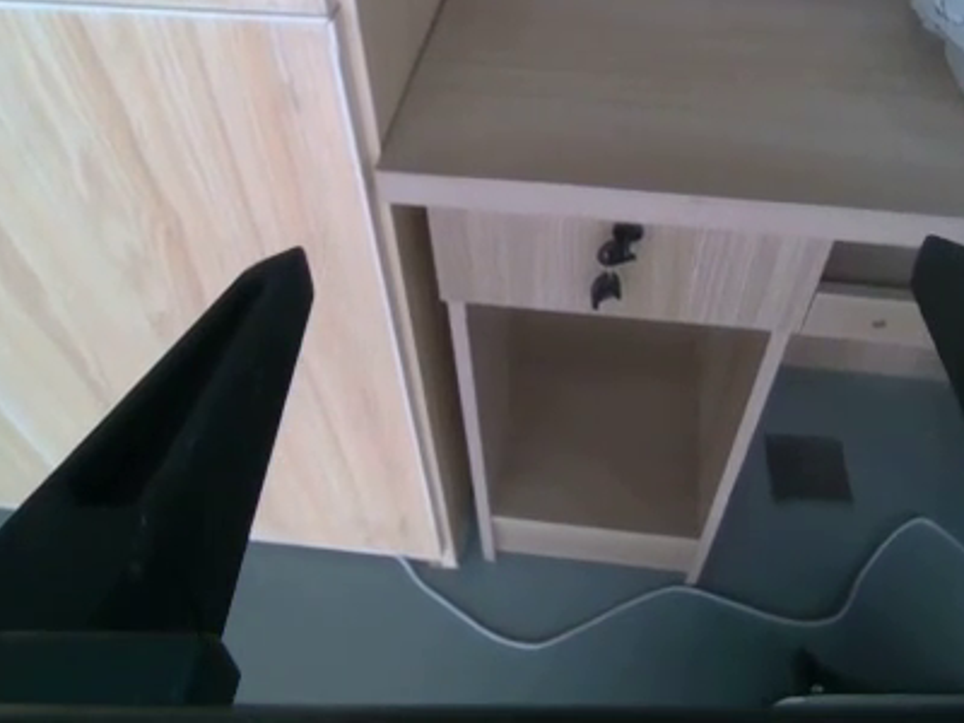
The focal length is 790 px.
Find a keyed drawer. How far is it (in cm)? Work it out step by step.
Pixel: (709, 278)
Opposite edges: (433, 253), (806, 285)
Span in pixels = sqrt((806 - 433)^2 + (285 - 253)^2) = 374 px
True span: about 28.0 cm
Depth = focal length * true span / span in pixels = 790 * 28.0 / 374 = 59.1 cm
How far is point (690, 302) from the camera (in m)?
0.613
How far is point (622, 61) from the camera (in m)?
0.618
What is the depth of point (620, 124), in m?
0.567
